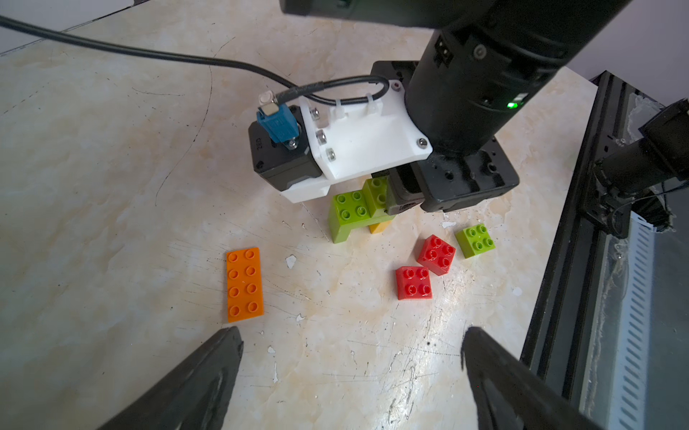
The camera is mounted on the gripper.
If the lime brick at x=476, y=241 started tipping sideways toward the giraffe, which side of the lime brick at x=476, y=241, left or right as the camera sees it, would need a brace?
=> left
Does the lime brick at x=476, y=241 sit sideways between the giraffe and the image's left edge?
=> no
